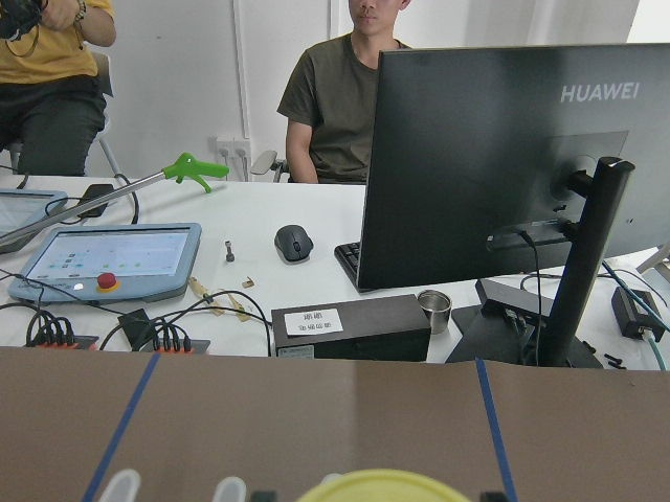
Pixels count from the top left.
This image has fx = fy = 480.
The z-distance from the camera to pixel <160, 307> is 83 centimetres.
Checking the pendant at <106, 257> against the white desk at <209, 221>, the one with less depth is the pendant.
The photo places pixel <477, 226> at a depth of 63 centimetres.
